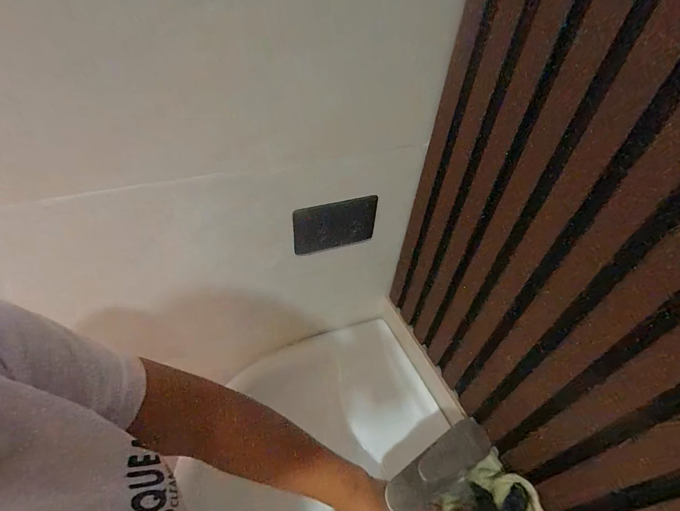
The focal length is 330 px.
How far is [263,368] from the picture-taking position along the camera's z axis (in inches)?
21.84

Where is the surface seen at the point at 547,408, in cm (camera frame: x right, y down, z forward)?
(21.0, 15.4, 33.3)

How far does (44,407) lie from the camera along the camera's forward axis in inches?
7.12

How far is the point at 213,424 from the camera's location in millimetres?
329

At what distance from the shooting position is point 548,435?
0.338 meters

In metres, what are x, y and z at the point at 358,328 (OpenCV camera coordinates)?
(0.034, 0.135, 0.606)

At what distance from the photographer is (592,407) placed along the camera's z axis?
300 mm

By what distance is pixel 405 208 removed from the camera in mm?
472

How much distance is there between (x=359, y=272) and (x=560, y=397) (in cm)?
30.0

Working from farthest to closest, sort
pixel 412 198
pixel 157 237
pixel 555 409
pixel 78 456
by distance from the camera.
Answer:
pixel 412 198 > pixel 157 237 > pixel 555 409 > pixel 78 456

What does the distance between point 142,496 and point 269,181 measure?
27.5 cm

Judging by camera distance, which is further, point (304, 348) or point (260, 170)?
point (304, 348)

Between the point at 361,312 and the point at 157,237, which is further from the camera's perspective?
the point at 361,312

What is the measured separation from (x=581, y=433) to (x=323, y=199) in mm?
357

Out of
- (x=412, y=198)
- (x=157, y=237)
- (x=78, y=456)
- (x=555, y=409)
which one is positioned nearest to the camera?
(x=78, y=456)

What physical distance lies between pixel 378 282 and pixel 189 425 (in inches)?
13.47

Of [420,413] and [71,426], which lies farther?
[420,413]

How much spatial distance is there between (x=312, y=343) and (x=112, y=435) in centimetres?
39.5

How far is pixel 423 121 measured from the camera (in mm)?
343

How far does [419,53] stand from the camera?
0.240 m

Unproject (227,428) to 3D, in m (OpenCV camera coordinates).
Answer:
(-0.115, 0.177, 0.335)

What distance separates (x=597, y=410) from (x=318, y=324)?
39.1cm

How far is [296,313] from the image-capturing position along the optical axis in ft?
1.796
